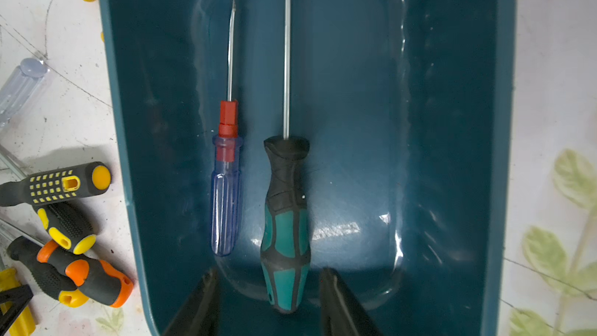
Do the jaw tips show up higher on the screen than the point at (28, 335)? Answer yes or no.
Yes.
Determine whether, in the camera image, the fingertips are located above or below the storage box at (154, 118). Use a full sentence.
The fingertips appear below the storage box at (154, 118) in the camera image.
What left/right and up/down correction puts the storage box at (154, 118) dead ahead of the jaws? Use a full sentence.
To line the gripper up with the storage box at (154, 118), it should move 6.7 centimeters left and 3.6 centimeters up.
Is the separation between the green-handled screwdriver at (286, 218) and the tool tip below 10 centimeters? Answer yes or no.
Yes
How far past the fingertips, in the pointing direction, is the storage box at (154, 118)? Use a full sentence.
Counting only the direction the gripper points, the storage box at (154, 118) is ahead of the jaw tips by 7.2 centimeters.
